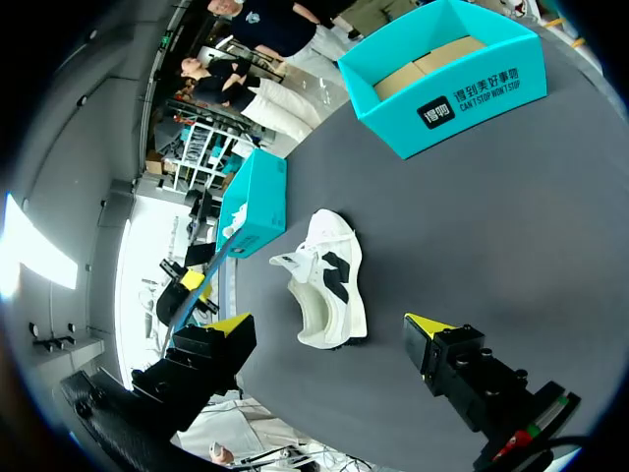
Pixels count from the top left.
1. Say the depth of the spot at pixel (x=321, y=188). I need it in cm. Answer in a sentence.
The range from the camera to the spot at pixel (x=321, y=188) is 55 cm.
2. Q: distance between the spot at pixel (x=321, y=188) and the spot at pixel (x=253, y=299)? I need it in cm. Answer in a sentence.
Going straight from the spot at pixel (x=321, y=188) to the spot at pixel (x=253, y=299) covers 51 cm.
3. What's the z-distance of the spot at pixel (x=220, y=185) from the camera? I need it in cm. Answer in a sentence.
The spot at pixel (x=220, y=185) has a depth from the camera of 418 cm.
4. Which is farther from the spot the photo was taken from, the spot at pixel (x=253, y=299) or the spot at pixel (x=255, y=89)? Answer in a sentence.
Depth comparison of the spot at pixel (x=253, y=299) and the spot at pixel (x=255, y=89): the farther is the spot at pixel (x=255, y=89).
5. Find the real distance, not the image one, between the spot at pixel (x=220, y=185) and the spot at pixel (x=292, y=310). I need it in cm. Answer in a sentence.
The Euclidean distance from the spot at pixel (x=220, y=185) to the spot at pixel (x=292, y=310) measures 461 cm.
